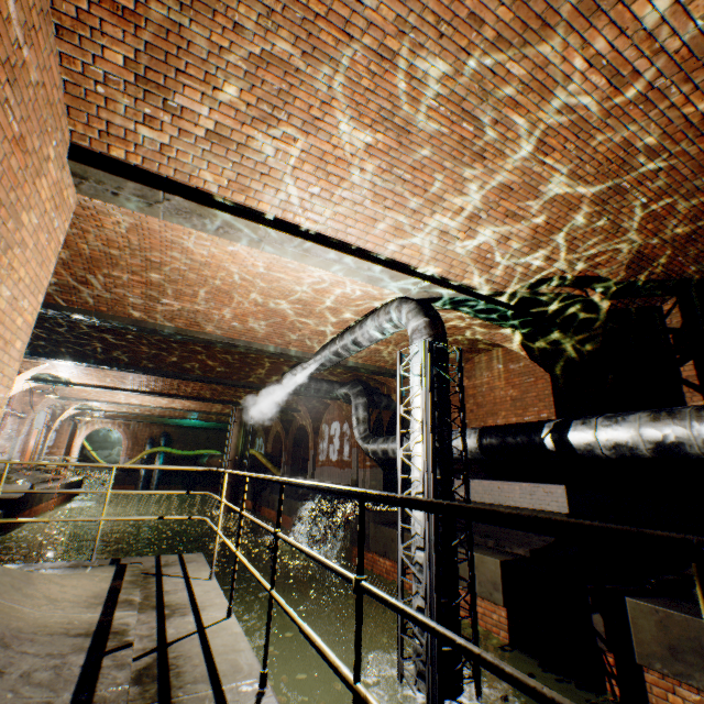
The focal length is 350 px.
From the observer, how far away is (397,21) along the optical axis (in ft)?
9.10

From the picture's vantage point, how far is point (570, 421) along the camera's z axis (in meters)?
5.19

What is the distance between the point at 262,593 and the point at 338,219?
17758mm

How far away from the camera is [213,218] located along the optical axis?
4.38 m

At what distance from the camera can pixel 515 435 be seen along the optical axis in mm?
5879

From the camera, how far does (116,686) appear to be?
2.11 meters

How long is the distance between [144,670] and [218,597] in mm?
1458

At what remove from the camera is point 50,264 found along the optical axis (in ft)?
12.2

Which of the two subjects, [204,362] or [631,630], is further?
[204,362]

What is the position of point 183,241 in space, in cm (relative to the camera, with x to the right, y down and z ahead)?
(-262, -172, 547)

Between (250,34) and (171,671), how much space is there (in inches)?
193

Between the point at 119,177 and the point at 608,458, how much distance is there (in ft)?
22.8

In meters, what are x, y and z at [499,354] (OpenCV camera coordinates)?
(4.11, 0.08, 9.77)

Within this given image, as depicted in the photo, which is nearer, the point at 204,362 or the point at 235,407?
the point at 204,362

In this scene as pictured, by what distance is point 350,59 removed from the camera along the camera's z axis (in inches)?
120

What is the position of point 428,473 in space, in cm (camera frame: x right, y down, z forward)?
(105, 167, 484)

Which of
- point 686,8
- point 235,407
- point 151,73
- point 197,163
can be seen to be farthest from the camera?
point 235,407

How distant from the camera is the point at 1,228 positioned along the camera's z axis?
267cm

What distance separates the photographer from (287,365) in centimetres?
1254

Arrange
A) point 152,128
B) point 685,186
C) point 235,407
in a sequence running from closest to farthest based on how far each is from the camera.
point 152,128 → point 685,186 → point 235,407

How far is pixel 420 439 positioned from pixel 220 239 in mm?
4182

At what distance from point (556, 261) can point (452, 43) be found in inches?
149

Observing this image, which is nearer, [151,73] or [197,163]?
[151,73]
